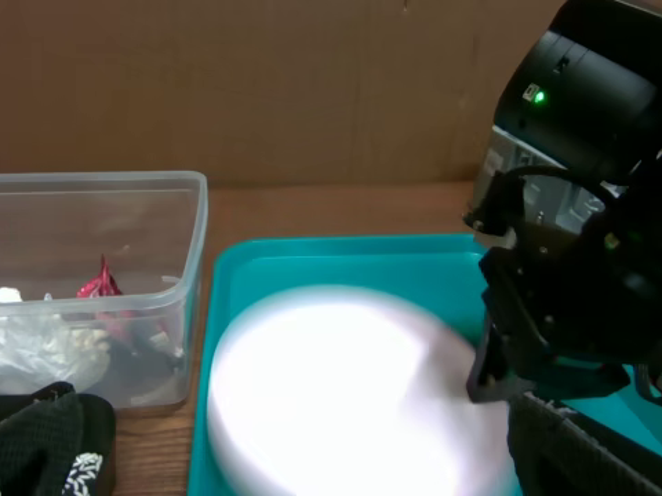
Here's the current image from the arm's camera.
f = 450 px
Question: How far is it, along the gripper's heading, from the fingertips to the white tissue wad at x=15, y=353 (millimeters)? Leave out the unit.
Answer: 123

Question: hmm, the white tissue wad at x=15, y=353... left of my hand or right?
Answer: left

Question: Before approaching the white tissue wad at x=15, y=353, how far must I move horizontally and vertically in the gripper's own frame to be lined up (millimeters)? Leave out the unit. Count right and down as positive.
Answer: [-154, 86]

